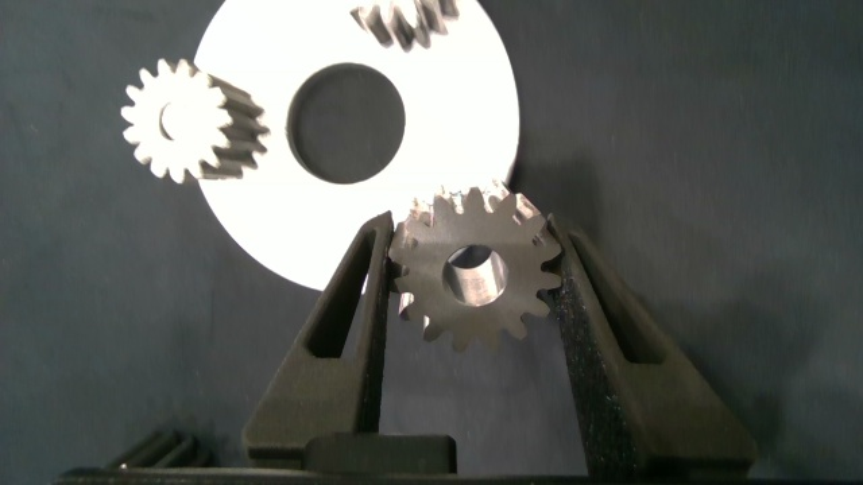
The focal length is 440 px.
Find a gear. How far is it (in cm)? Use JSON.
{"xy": [196, 128], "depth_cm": 15.5}
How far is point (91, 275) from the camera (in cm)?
20.9
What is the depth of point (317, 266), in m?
0.184
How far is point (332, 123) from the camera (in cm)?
18.6
